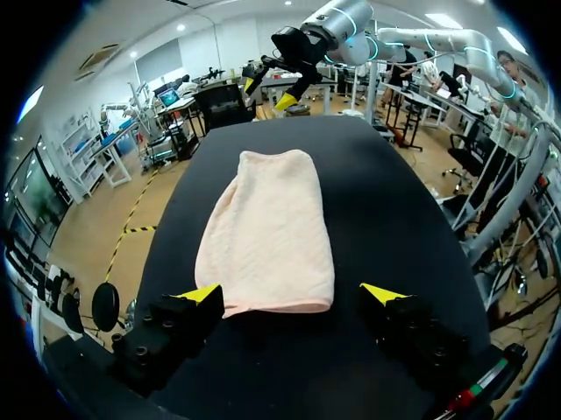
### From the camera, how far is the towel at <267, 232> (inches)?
12.4 inches.

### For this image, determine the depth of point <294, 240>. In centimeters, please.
29.0 centimeters.

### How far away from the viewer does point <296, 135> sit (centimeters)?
58.1 centimeters.

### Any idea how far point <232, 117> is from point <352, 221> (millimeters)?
1741 millimeters.

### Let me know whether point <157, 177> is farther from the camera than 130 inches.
No.

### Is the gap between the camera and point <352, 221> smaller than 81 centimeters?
Yes.

